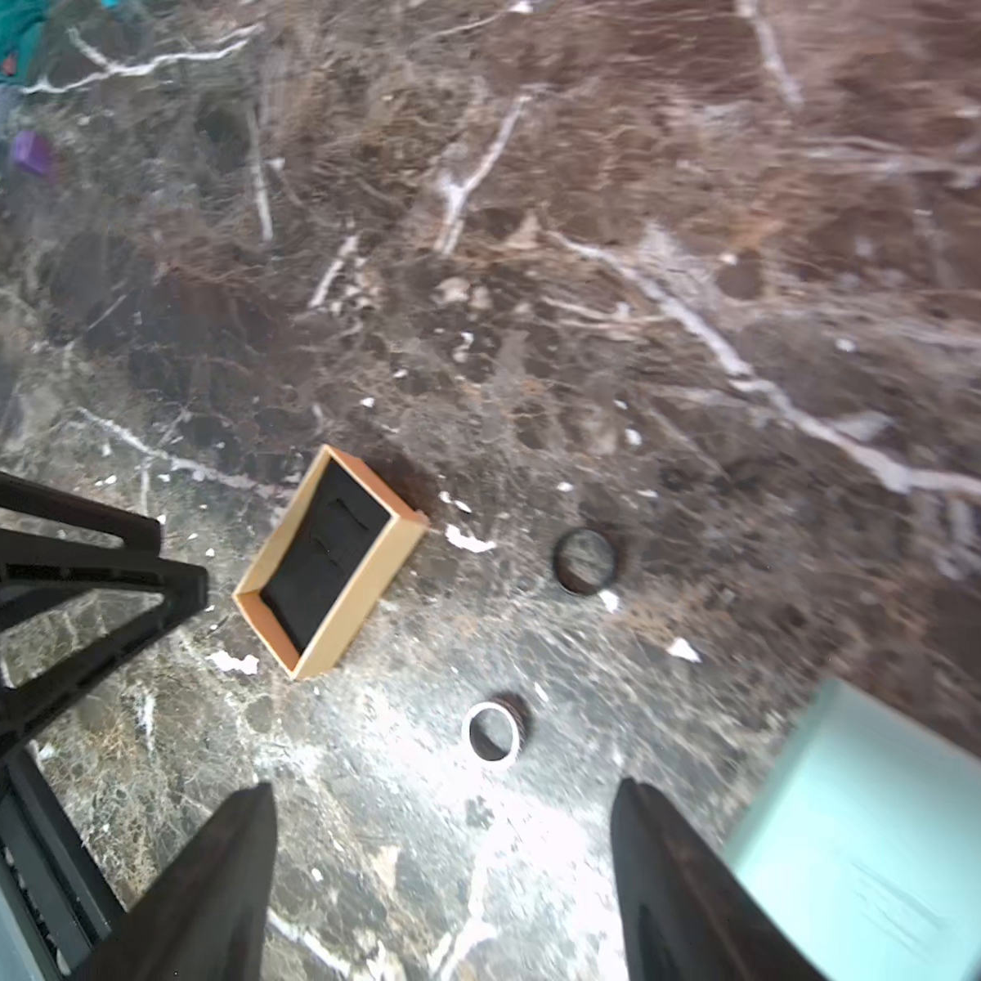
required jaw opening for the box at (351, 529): 5.4 cm
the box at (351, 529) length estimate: 8.2 cm
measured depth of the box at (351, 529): 22.8 cm
